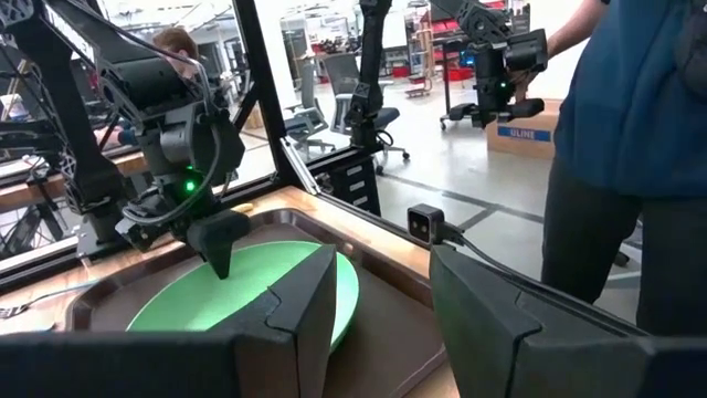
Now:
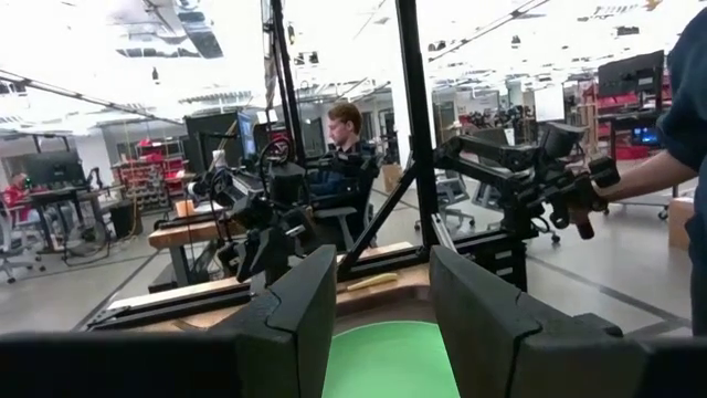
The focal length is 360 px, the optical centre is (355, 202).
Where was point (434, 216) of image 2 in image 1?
[283, 139]
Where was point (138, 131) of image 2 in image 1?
out of view
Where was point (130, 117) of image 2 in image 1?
out of view
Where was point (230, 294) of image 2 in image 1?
[56, 260]
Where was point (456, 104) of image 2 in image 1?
[307, 32]
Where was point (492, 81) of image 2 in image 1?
[339, 7]
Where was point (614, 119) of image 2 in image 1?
[445, 43]
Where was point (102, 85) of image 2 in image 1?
out of view
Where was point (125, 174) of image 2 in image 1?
out of view
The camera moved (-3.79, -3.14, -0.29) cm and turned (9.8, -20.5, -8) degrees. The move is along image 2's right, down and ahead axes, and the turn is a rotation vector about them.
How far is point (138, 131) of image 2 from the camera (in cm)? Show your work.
In image 1: out of view, so can't triangulate
Depth ≈ 484.7 cm
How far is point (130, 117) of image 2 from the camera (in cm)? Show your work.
In image 1: out of view, so can't triangulate
Depth ≈ 479.2 cm
